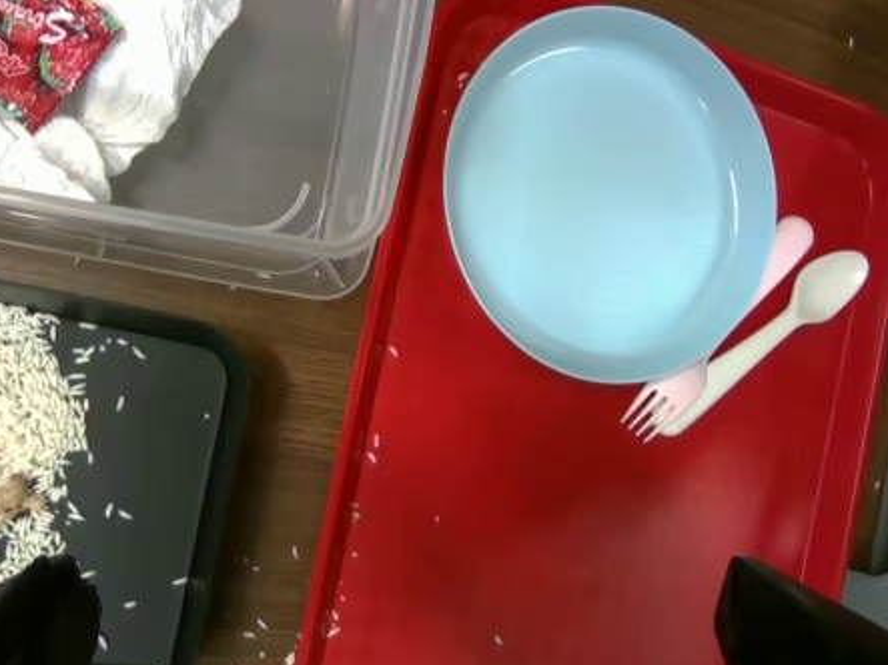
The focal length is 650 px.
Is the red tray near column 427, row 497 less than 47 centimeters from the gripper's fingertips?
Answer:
Yes
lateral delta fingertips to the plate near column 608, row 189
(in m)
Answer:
Approximately 0.104 meters right.
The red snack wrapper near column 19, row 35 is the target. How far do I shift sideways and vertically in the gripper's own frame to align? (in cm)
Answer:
Shift 15.3 centimeters left and 7.6 centimeters up.
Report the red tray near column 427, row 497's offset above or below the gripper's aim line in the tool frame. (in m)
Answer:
The up/down move of the end effector in its own frame that lines it up with the red tray near column 427, row 497 is 0.128 meters down.
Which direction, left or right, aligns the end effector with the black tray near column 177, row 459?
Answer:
Left, I think.
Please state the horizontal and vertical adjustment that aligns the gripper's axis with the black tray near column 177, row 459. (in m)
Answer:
The gripper should go 0.103 meters left and 0.095 meters down.
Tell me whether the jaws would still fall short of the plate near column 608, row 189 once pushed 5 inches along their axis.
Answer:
Yes
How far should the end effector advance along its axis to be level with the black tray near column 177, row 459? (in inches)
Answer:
Around 6.7 inches to go.
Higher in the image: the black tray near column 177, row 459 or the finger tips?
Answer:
The black tray near column 177, row 459 is higher in the image.
